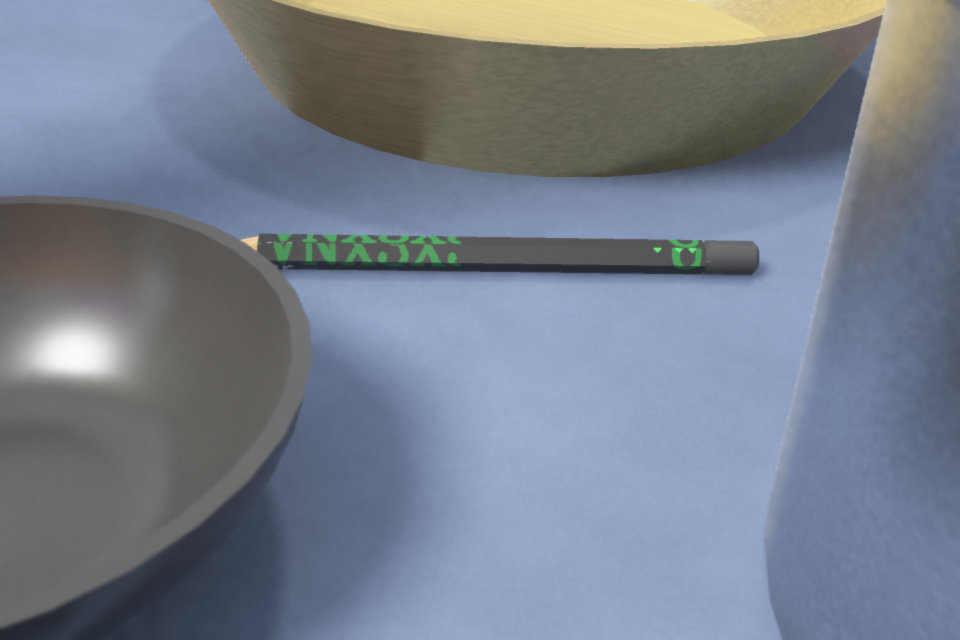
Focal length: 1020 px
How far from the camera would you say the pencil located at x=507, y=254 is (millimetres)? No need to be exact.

235 mm

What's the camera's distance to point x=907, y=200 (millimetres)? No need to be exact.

113 mm

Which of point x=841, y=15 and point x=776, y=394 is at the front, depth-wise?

point x=776, y=394

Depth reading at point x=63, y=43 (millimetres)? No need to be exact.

354 mm

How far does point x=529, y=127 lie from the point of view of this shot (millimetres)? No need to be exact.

265 mm

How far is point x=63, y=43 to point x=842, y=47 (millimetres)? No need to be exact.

255 mm

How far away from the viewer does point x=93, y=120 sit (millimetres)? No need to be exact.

301 mm

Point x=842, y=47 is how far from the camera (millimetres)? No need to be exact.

273 mm

